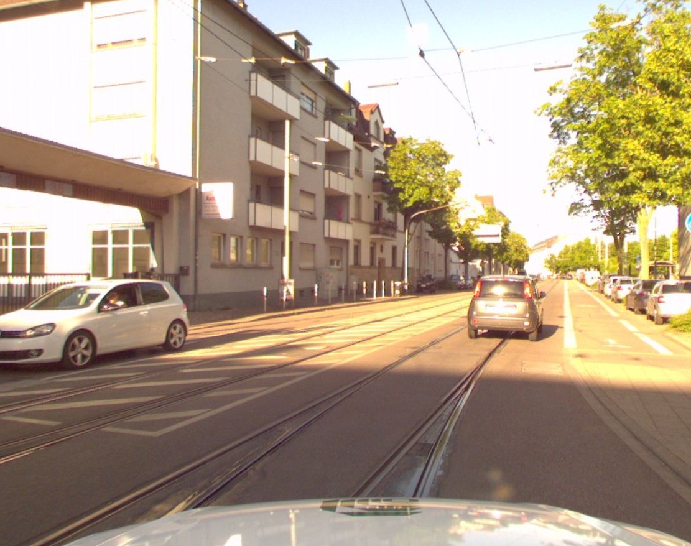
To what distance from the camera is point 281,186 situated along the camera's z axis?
3142cm

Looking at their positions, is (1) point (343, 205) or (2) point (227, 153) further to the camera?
(1) point (343, 205)

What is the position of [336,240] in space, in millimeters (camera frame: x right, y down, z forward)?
(-605, -1971, 37060)

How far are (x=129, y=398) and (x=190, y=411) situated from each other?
1.08 metres

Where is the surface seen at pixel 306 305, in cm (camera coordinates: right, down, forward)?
(-179, 146, 2753)

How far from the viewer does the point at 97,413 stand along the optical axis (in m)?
6.58

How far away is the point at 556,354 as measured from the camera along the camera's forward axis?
11571mm

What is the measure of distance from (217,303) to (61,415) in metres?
18.2

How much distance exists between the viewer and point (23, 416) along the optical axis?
6.37 metres

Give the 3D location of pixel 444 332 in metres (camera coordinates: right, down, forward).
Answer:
(2.54, 1.52, 15.55)

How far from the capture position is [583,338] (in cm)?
1460

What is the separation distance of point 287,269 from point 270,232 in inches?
137

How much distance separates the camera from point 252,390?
304 inches

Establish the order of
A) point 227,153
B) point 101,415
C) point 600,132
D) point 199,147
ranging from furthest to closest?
point 600,132 → point 227,153 → point 199,147 → point 101,415

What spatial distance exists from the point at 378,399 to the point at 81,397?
3.55m

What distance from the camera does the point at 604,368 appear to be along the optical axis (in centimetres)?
990

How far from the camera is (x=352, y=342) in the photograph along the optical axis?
43.6 ft

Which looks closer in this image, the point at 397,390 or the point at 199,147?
the point at 397,390

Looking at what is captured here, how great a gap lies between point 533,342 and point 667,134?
25.7ft

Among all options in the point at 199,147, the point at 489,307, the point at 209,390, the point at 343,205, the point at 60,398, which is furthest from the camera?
the point at 343,205

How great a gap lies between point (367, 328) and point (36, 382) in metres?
9.22

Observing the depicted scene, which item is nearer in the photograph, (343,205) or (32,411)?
(32,411)

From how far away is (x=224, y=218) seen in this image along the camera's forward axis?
25131mm
